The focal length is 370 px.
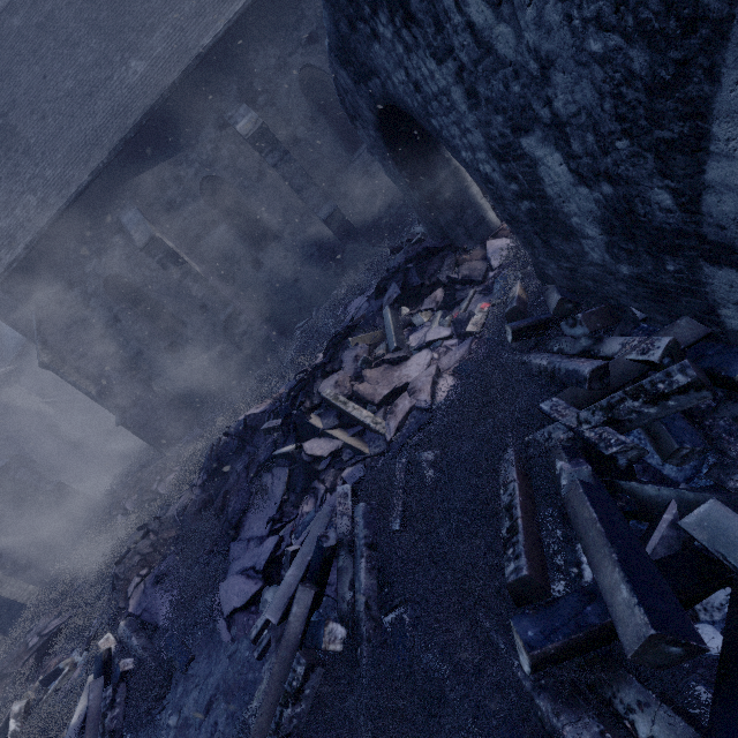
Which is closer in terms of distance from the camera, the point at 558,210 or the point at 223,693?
the point at 558,210

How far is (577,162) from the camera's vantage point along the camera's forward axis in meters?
2.33

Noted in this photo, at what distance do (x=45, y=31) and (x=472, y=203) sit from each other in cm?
1464

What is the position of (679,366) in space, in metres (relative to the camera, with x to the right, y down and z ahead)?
(1.96, -0.02, 2.33)

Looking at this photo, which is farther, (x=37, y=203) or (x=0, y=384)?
(x=0, y=384)

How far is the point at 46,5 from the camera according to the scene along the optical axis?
37.3ft

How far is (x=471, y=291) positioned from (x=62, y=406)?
23.4 metres

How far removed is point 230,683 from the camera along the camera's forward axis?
156 inches

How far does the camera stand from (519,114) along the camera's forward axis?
246 centimetres

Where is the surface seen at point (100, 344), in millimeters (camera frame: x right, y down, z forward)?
(-8900, -823, 12250)

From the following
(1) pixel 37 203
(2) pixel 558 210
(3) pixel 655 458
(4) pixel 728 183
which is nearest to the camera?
(4) pixel 728 183

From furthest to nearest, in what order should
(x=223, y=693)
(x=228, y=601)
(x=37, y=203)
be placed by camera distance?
1. (x=37, y=203)
2. (x=228, y=601)
3. (x=223, y=693)

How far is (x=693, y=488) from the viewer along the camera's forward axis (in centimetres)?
222

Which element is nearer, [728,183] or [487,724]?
[728,183]

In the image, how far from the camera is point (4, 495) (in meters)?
14.7

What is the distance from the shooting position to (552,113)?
2.23 m

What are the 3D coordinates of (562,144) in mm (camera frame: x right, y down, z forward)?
(1236, -1435, 2361)

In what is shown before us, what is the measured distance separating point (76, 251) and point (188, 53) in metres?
6.48

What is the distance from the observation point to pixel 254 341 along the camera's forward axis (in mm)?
11734

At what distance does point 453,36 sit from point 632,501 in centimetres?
331

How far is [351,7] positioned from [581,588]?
16.1 feet

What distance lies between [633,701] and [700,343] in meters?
2.27

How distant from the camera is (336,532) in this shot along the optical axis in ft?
13.2
